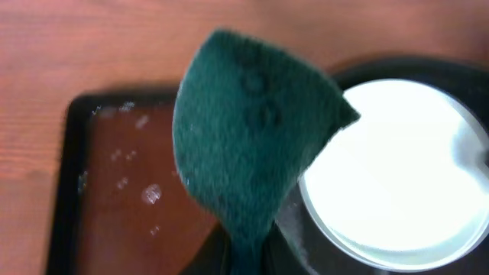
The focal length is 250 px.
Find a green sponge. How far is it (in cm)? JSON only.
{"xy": [262, 109], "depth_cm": 7.2}
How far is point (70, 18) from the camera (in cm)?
34.3
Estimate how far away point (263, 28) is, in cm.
31.1
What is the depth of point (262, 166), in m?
0.07
